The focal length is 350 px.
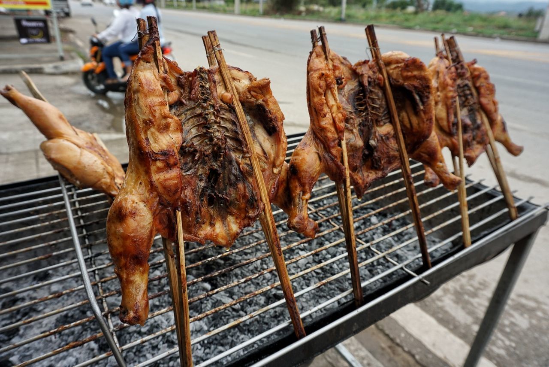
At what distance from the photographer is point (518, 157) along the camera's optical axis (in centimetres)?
615

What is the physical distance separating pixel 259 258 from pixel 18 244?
6.47 ft

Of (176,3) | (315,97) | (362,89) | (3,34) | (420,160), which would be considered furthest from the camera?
(176,3)

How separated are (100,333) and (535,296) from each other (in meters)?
4.00

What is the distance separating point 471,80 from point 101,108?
7209mm

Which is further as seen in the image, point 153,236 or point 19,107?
point 19,107

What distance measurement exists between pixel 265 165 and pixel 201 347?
3.61 ft

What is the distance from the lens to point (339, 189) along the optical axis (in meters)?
2.00

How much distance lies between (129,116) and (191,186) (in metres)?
0.43

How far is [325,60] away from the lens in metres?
1.94

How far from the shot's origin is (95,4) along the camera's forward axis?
50094mm

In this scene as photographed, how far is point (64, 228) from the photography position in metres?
2.39

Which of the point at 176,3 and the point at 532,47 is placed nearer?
the point at 532,47

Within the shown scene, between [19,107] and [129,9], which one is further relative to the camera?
[129,9]

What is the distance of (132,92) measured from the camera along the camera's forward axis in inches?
56.3

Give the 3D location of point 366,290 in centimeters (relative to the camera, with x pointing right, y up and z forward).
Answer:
(63, -73, 236)

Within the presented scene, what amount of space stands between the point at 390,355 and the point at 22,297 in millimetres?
2980

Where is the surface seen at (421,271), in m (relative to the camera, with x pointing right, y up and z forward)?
(0.97, -0.58, 2.27)

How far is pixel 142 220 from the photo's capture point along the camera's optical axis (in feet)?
4.80

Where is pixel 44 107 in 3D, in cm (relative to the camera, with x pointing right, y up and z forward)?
(-169, 56, 254)

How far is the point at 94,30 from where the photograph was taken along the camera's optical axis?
18375 mm

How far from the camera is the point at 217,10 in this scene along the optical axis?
1332 inches

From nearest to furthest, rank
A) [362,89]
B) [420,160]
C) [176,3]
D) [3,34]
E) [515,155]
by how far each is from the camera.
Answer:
[362,89], [420,160], [515,155], [3,34], [176,3]
